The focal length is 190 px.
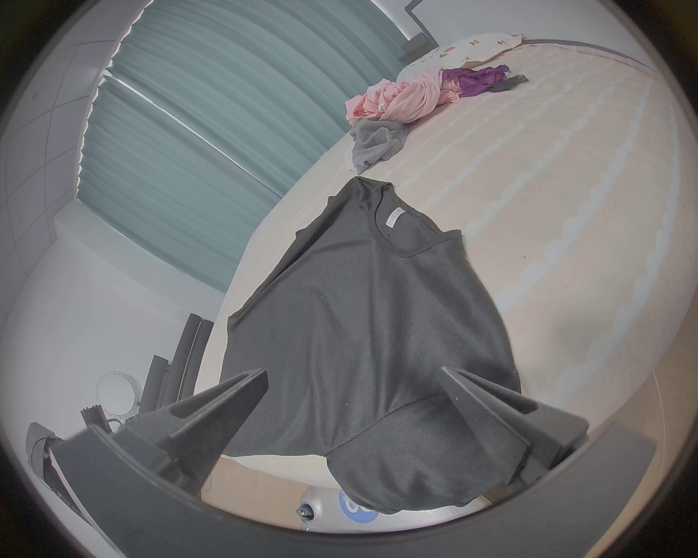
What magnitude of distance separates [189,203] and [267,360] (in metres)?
2.04

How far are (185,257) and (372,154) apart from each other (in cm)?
252.0

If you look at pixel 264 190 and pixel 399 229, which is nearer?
pixel 399 229

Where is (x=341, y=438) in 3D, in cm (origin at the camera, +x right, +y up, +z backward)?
(-0.7, -14.8, -14.2)

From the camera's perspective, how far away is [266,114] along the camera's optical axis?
1.06 metres

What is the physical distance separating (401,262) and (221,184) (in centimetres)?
189.1

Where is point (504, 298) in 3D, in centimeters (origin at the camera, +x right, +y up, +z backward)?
(12.1, -1.5, -12.0)

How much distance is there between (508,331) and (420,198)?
20.1 centimetres

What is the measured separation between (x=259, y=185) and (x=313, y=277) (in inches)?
62.49

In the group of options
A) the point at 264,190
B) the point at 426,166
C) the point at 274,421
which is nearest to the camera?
the point at 274,421

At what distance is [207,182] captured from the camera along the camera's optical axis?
1346 mm

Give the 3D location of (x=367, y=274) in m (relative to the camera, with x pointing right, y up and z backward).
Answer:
(0.024, 0.006, -0.236)

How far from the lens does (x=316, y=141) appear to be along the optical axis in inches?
50.42

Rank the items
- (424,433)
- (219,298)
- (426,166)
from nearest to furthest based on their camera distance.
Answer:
(424,433), (426,166), (219,298)

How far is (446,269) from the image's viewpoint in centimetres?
15.9

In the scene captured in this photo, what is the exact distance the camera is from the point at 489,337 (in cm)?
10.9

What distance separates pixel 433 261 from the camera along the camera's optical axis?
0.571 ft

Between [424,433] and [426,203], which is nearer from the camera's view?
[424,433]

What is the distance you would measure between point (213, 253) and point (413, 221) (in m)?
2.35

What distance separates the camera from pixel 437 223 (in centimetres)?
20.3

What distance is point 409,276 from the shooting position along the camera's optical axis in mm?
187

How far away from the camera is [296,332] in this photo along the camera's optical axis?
0.28m

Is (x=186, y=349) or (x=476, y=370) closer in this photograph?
(x=476, y=370)
